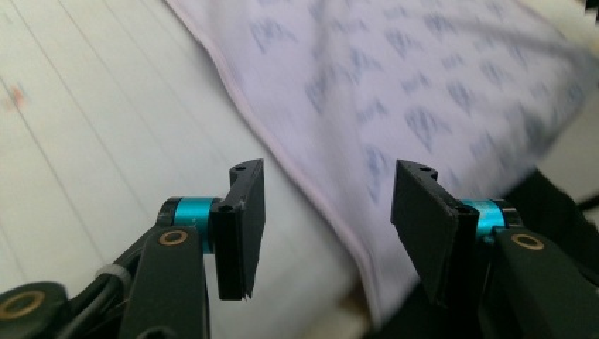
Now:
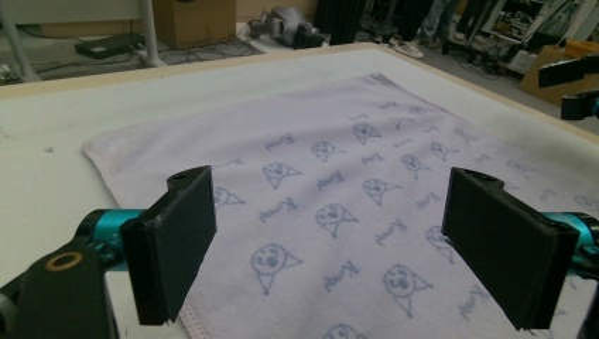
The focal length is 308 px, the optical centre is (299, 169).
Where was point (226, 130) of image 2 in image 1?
out of view
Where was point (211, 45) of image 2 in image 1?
out of view
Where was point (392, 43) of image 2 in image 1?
out of view
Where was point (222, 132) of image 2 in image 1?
out of view
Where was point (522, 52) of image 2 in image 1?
out of view
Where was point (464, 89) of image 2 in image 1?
out of view
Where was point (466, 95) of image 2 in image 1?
out of view
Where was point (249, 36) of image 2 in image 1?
out of view
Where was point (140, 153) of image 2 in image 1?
out of view
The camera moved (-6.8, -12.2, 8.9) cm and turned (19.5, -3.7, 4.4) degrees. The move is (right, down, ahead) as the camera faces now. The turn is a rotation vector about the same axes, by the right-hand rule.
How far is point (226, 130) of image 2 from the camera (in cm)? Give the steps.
In image 1: out of view, so can't triangulate
Depth by eye: about 27.5 cm
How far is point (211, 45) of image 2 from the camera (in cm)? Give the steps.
In image 1: out of view, so can't triangulate
Depth by eye: about 226.0 cm
